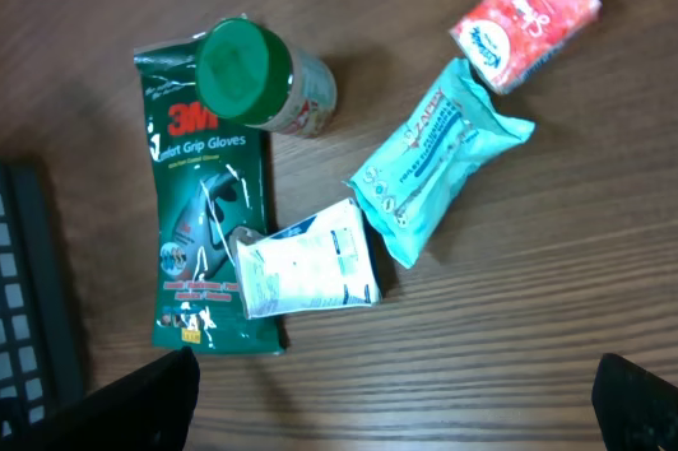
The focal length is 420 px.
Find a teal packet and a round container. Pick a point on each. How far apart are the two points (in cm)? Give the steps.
Teal packet: pixel (408, 181), depth ≈ 27.4 cm
Round container: pixel (266, 87), depth ≈ 26.1 cm
Offset across the image ≈ 10.7 cm
Depth offset = 27.4 - 26.1 = 1.3 cm
Straight-line distance = √(offset across the image² + depth offset²) = √(10.7² + 1.3²) = 10.8 cm
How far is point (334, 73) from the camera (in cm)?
33.6
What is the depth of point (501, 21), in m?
0.247
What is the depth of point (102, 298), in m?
0.474
